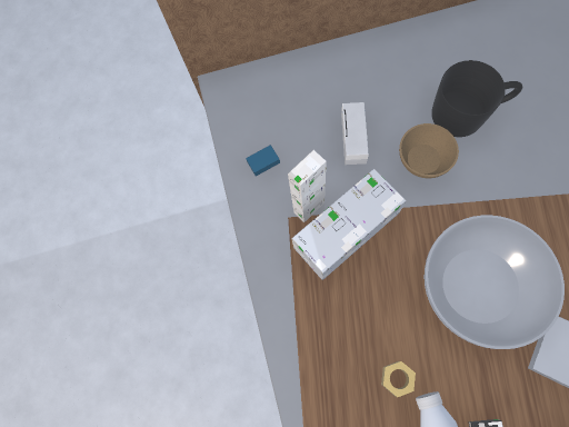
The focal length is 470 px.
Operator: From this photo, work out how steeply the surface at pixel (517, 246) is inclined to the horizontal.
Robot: 51°.
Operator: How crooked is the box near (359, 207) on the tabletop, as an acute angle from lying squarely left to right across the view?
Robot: 40°.
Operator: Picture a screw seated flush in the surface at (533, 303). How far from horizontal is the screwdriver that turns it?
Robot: 44°.
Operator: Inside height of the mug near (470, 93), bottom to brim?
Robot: 73 millimeters.
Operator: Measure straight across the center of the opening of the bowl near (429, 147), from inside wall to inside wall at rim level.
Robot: 77 millimeters.
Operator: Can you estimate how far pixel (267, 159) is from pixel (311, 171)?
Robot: 175 millimeters.
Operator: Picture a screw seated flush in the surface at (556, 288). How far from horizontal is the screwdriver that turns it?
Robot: 11°.
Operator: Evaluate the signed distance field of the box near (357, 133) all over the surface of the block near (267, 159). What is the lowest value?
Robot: 98 millimeters.
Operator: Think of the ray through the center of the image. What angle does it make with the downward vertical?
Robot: 18°.
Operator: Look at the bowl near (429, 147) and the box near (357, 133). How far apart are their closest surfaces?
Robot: 43 millimeters.
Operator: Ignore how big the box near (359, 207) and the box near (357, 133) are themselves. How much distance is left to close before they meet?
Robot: 32 millimeters.
